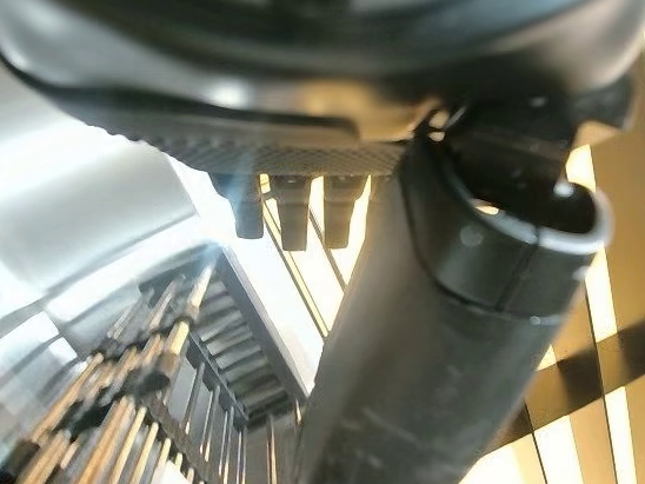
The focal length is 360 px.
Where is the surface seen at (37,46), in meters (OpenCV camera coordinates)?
(-0.034, -0.023, 0.047)

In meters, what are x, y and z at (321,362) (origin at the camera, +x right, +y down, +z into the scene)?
(0.000, 0.025, 0.072)

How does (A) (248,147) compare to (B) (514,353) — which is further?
(A) (248,147)

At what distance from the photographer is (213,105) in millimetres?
54

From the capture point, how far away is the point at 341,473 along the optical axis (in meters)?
0.065

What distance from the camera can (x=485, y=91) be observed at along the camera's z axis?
0.049 metres

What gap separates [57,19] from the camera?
4.4cm

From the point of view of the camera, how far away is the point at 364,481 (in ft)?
0.208

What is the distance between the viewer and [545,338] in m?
0.050

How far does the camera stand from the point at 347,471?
0.211 feet

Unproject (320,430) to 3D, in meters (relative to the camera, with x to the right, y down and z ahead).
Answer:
(0.000, 0.037, 0.068)

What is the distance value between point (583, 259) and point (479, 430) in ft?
0.103

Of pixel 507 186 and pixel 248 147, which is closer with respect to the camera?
pixel 507 186

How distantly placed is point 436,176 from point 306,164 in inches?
1.63

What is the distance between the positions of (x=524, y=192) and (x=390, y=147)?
1.12 inches

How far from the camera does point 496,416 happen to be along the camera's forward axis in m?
0.054

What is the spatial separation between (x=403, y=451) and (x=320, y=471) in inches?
0.81

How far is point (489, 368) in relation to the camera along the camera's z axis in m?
0.050
